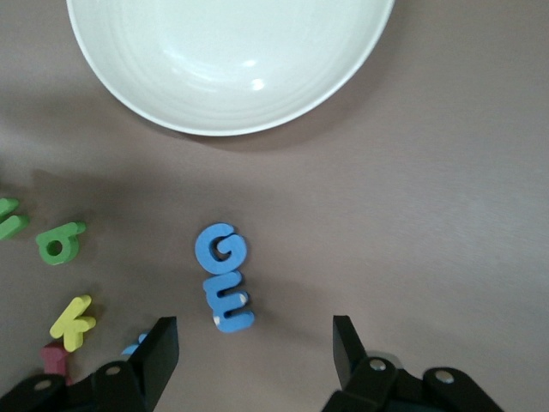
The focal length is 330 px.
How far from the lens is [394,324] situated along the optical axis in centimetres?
20.6

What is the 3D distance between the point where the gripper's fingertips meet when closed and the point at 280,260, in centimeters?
5.7

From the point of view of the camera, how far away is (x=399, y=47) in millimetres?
206

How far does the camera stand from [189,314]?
0.218 m

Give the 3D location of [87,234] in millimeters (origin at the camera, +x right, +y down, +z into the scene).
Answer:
(-129, 19, 225)

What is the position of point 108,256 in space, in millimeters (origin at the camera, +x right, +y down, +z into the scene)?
(-114, 33, 224)

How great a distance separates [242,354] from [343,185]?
126 millimetres

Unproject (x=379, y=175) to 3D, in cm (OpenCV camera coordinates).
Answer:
(6.4, -2.0, 20.7)

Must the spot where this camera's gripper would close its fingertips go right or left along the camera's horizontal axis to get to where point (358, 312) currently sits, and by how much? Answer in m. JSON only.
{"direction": "right", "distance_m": 0.062}

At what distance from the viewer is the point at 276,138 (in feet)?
0.699

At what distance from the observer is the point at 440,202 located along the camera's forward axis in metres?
0.203

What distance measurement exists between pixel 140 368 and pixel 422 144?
0.624ft

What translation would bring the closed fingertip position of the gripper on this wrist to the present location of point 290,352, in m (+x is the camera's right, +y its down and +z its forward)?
(0.020, 0.033, 0.048)

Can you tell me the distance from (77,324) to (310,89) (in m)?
0.213

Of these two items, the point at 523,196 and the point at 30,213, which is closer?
the point at 523,196

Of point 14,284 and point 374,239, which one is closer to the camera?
point 374,239

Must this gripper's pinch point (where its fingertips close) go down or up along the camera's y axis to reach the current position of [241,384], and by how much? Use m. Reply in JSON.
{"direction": "down", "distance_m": 0.055}

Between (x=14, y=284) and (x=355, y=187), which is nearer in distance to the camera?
(x=355, y=187)

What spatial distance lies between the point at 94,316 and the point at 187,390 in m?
0.080

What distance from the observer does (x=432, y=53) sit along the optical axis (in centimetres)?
20.4

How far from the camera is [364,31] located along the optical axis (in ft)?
0.615

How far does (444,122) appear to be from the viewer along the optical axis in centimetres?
20.3

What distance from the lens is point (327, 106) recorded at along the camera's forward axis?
8.27 inches

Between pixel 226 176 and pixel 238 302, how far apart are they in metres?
0.081

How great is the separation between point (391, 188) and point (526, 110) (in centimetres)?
9.2
